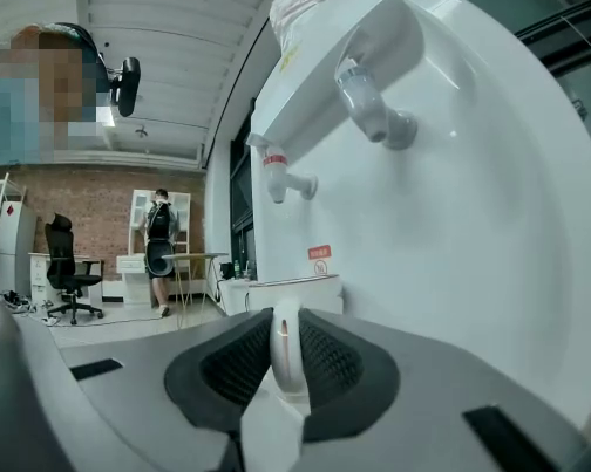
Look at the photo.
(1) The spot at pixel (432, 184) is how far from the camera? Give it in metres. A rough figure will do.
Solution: 0.1 meters
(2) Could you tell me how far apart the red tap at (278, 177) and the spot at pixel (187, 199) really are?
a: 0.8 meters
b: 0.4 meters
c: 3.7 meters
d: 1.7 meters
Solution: c
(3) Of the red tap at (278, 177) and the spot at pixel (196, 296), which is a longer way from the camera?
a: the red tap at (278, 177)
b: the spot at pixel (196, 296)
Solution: b
